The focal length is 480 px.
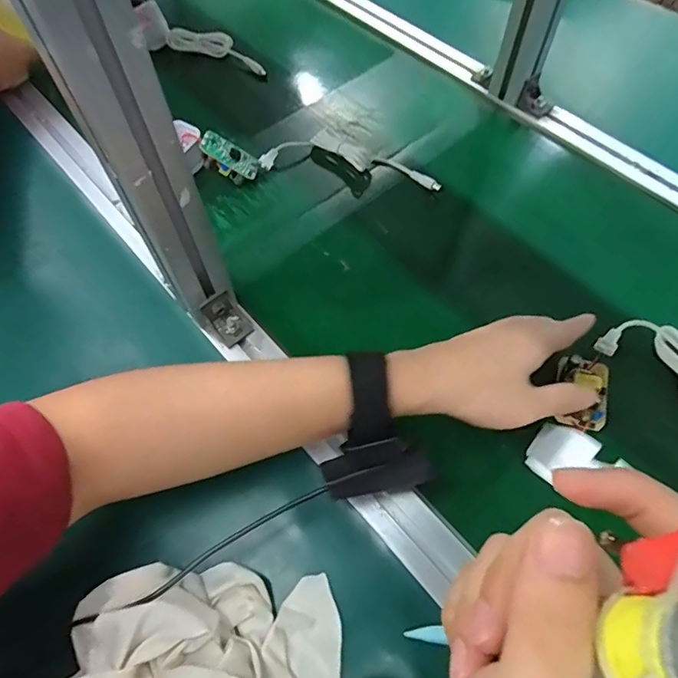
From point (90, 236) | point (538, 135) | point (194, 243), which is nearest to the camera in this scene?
point (194, 243)

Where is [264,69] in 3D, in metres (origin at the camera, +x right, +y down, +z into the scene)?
(-0.093, -0.337, 0.593)

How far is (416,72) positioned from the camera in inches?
23.59

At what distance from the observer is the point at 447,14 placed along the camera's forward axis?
46.79 inches

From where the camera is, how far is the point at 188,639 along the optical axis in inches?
10.51

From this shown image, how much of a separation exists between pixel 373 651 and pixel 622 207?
0.573 metres

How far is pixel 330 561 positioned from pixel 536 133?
530mm

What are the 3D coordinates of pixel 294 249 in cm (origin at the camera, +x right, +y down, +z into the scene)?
(-4.3, -8.8, 46.7)

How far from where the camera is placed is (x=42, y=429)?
0.258 meters

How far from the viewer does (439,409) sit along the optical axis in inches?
11.65

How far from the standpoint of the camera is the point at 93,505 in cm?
29.3

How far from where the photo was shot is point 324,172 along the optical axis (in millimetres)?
523

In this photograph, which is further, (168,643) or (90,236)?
(90,236)

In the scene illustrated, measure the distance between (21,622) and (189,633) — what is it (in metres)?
0.139

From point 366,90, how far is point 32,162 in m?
0.391

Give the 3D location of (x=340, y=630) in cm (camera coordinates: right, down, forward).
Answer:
(0.1, 18.9, 30.7)

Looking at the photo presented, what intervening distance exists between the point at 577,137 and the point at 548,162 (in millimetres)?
42

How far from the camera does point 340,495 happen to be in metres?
0.300

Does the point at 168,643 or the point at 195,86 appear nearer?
the point at 168,643

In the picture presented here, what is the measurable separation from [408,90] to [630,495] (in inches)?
22.24

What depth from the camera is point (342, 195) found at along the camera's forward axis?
50.4cm

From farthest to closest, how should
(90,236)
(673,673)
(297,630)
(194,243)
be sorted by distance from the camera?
(90,236) > (194,243) > (297,630) > (673,673)

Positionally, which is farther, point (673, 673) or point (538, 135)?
point (538, 135)
